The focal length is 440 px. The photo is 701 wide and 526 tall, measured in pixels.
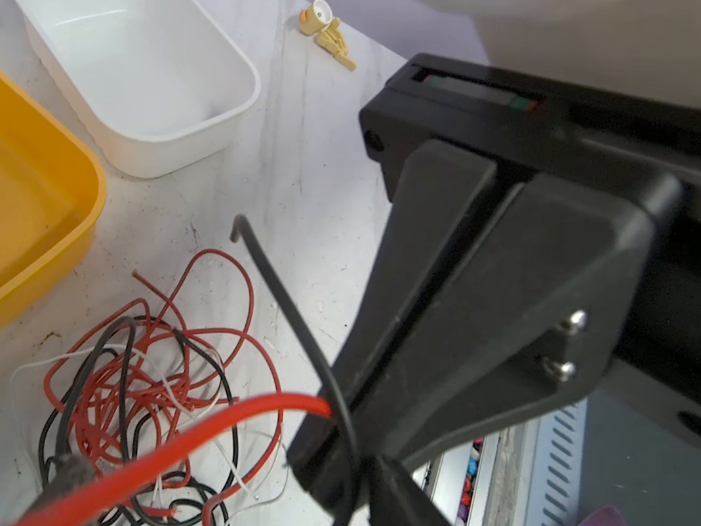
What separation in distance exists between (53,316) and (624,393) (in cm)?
32.2

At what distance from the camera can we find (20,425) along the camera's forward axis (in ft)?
0.824

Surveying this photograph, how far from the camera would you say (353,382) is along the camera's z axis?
0.336ft

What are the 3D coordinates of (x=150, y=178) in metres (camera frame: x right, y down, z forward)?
(-0.183, -0.072, 0.373)

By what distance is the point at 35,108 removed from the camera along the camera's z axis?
11.13 inches

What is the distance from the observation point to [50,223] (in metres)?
0.311

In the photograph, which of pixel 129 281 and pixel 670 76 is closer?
pixel 670 76

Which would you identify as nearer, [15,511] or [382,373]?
[382,373]

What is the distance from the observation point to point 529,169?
103mm

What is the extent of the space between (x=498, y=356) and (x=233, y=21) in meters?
0.557

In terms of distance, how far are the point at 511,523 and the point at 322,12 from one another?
532 mm

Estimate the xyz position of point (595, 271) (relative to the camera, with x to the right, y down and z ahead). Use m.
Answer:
(0.042, 0.001, 0.093)

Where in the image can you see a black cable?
(290, 307)

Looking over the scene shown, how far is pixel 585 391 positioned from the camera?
135 mm

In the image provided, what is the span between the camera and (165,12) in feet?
1.459

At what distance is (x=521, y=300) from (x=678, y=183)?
34 millimetres

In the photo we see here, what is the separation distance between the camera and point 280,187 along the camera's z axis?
437mm

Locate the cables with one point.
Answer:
[158,389]
